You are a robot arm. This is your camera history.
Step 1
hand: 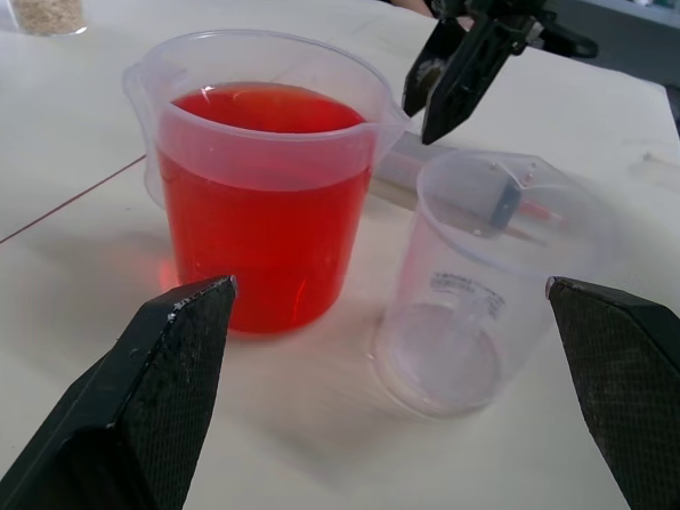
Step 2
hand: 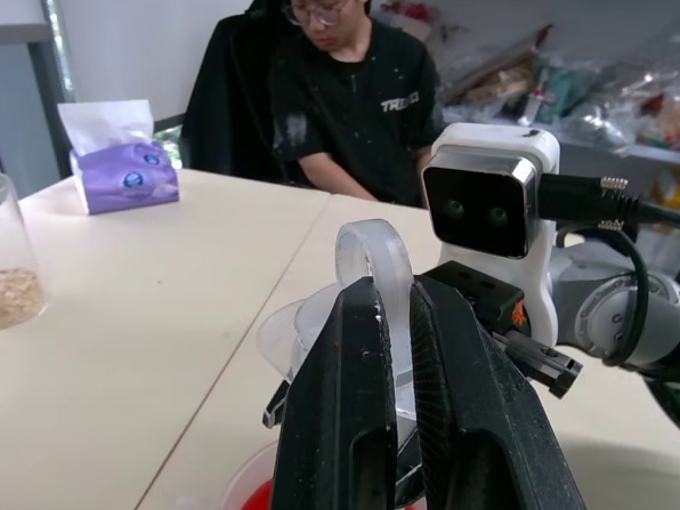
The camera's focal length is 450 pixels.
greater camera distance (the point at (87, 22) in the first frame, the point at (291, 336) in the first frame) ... point at (87, 22) in the first frame
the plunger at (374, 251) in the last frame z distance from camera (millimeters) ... 103
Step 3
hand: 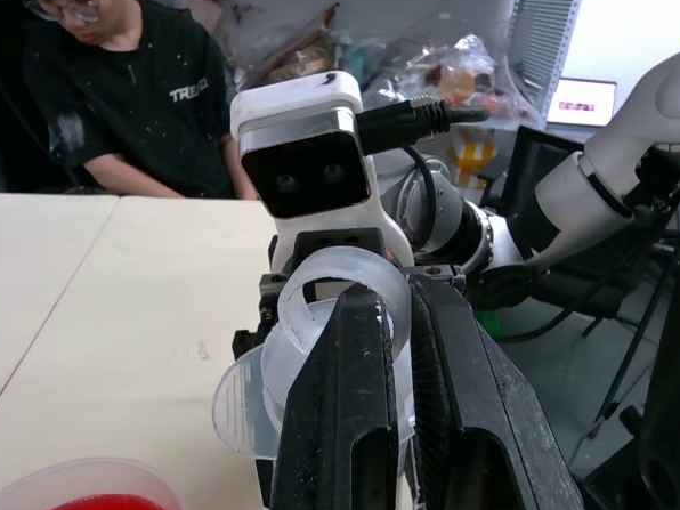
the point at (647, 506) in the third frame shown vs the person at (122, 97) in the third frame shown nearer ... point at (647, 506) in the third frame shown
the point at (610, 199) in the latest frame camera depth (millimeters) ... 289
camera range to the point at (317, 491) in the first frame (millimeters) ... 159
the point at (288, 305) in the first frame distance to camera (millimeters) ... 196
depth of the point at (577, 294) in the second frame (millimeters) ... 230
